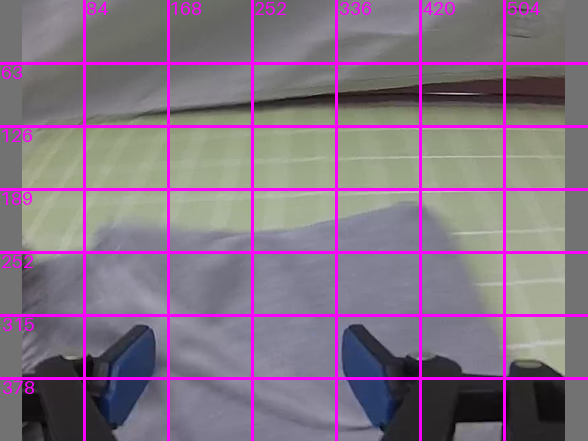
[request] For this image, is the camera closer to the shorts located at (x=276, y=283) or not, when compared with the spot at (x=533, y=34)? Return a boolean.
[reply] true
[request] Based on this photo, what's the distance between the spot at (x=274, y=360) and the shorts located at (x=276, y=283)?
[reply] about 5.2 centimetres
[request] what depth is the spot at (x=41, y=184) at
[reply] about 40.7 centimetres
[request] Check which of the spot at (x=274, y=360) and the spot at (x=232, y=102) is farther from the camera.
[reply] the spot at (x=232, y=102)
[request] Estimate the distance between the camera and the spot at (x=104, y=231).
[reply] about 32.3 centimetres
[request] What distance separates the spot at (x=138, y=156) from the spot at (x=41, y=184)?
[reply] about 9.6 centimetres
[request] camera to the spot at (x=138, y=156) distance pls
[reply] about 43.0 centimetres
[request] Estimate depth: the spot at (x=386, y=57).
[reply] about 43.1 centimetres
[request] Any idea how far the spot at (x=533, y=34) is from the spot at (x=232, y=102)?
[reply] about 30.5 centimetres
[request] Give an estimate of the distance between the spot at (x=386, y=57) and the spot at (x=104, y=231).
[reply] about 29.2 centimetres
